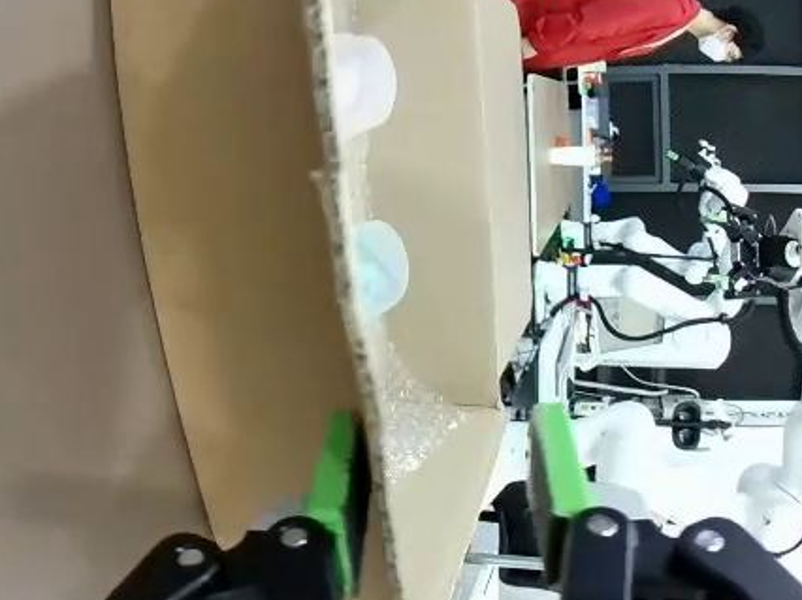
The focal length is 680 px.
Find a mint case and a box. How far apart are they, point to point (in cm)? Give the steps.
Mint case: at (379, 269), depth ≈ 43.4 cm
Box: at (219, 140), depth ≈ 24.1 cm
Offset in the image plane ≈ 6.6 cm
Depth offset = 43.4 - 24.1 = 19.3 cm
Distance = √(offset in the image plane² + depth offset²) = √(6.6² + 19.3²) = 20.4 cm
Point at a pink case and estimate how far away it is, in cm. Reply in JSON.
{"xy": [364, 85], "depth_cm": 41.1}
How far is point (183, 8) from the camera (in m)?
0.231
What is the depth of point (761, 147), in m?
4.680
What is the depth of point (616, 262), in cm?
247.4
